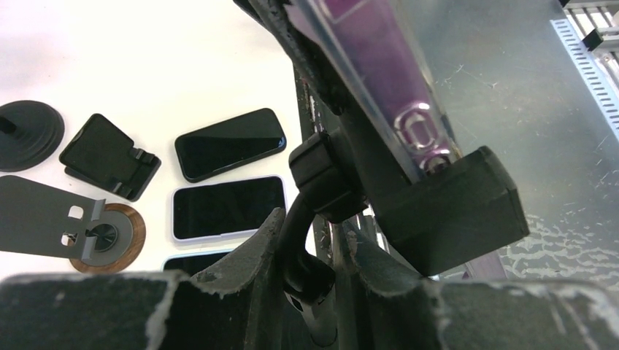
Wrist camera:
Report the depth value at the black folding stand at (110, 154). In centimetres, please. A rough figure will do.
39 cm.

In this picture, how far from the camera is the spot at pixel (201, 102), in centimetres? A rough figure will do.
49 cm.

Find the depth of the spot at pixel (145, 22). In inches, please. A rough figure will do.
22 in.

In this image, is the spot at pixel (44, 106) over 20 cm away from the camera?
Yes.

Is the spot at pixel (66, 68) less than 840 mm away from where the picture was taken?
Yes.

